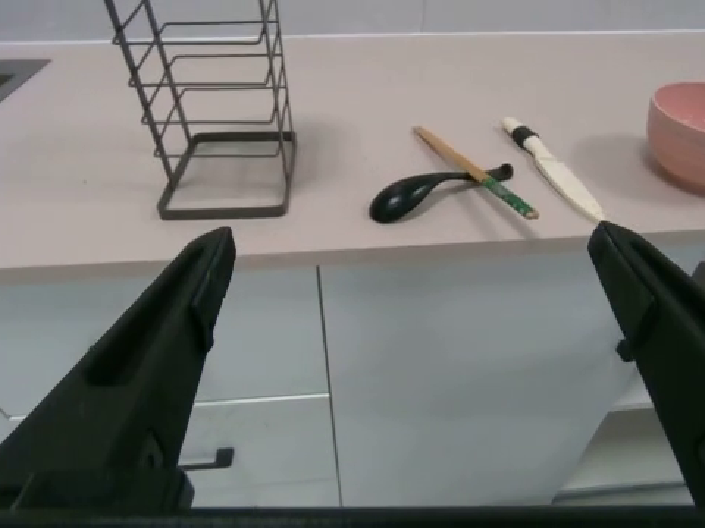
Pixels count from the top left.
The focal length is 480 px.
pixel (444, 313) distance from viewpoint:
0.49 m
camera range to pixel (107, 445):
0.07 m
range to pixel (138, 197):
0.49 m
pixel (37, 323) to pixel (677, 185) dist:
0.66 m
pixel (152, 343) depth:
0.09 m
